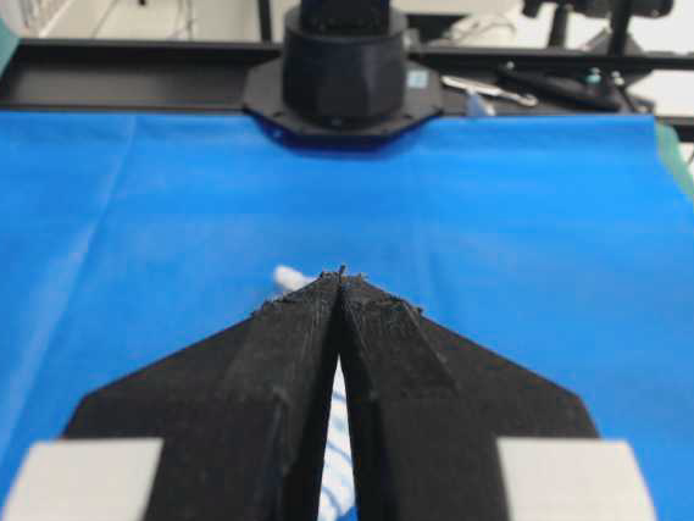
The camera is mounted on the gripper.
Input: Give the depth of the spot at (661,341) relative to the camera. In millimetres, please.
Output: 543 millimetres
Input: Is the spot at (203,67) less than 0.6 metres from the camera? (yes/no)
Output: No
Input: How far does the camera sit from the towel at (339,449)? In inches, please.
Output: 16.5 inches
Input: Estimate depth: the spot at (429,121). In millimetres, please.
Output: 797 millimetres
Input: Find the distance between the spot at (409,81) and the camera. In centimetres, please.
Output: 86.1 centimetres
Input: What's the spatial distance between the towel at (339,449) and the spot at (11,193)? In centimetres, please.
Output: 43.2 centimetres
